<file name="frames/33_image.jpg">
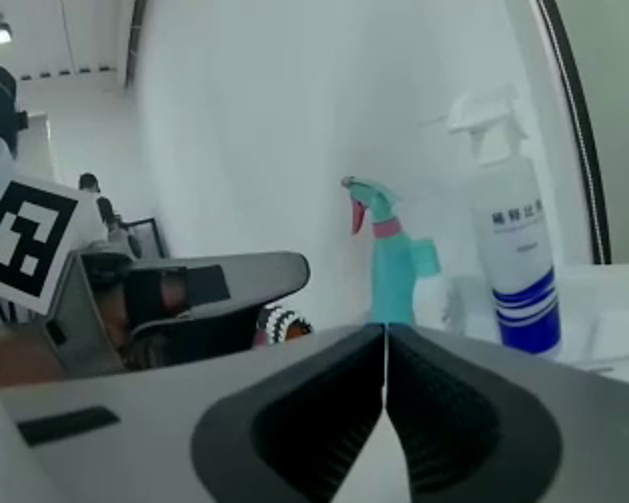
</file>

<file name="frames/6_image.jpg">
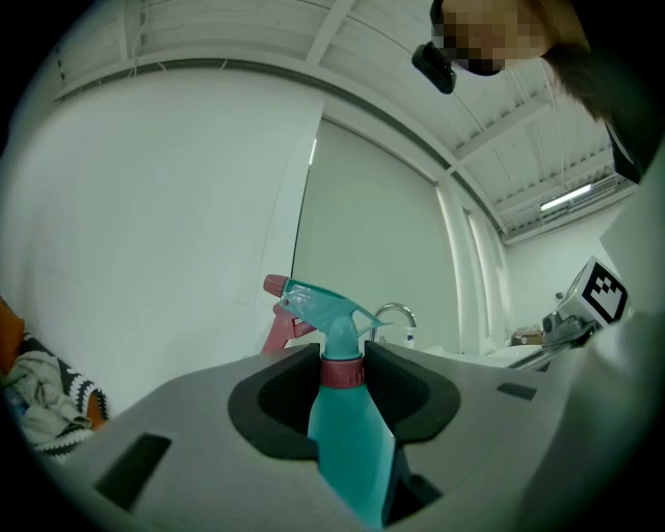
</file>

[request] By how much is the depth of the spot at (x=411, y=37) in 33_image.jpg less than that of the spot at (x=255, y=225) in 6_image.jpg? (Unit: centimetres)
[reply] 17.3 cm.
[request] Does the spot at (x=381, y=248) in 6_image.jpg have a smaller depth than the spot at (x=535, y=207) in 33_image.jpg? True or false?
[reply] False.
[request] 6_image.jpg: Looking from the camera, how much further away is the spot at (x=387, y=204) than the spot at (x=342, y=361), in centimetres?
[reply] Around 101.4 cm.
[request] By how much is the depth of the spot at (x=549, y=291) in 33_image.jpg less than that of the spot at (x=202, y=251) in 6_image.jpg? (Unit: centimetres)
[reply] 17.3 cm.
